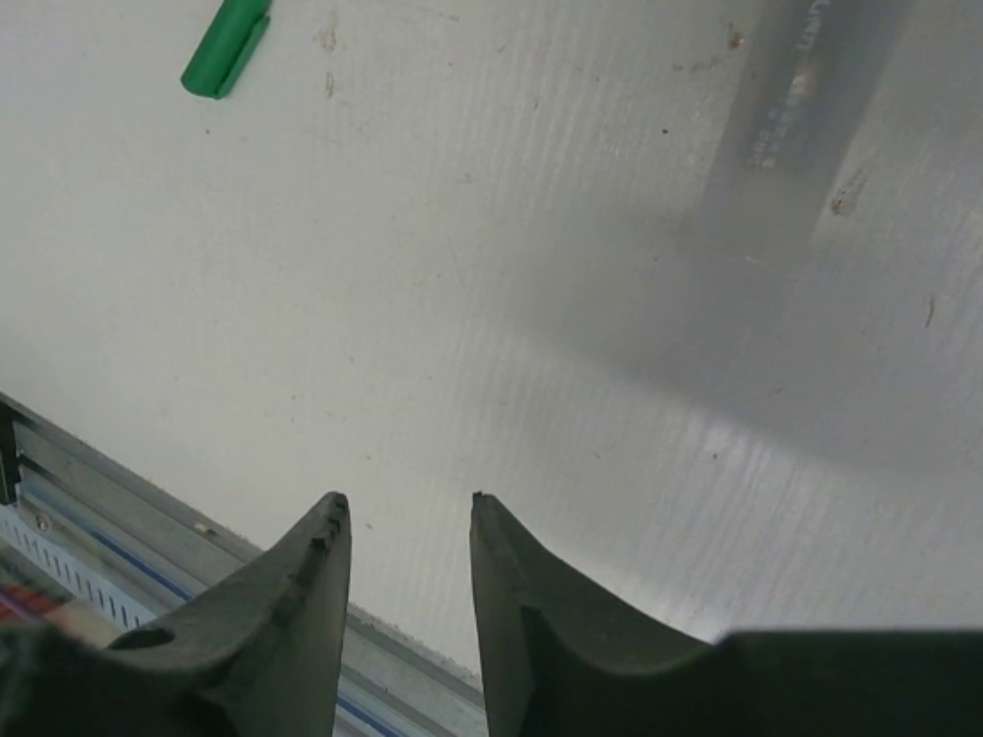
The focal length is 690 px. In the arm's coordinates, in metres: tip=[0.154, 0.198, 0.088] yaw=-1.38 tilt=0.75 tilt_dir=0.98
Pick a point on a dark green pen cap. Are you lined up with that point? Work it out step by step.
Dark green pen cap: pixel (233, 34)
Going straight down, the gripper lands at: (546, 407)
Offset right in the image ≈ -0.109 m
Offset up in the image ≈ 0.105 m
Image right, in the arm's axes = (cos(yaw), sin(yaw)) = (cos(-1.38), sin(-1.38)) = (0.190, -0.982)
Image up, in the arm's axes = (-sin(yaw), cos(yaw)) = (0.982, 0.190)
Move = offset right × image right + offset up × image up = -0.109 × (0.190, -0.982) + 0.105 × (0.982, 0.190) = (0.082, 0.127) m
Target = tip + move = (0.154, 0.198) + (0.082, 0.127) = (0.236, 0.325) m
Length of the move = √(0.082² + 0.127²) = 0.151 m
Lined up (within 0.02 m)? 0.151 ≥ 0.02, so no
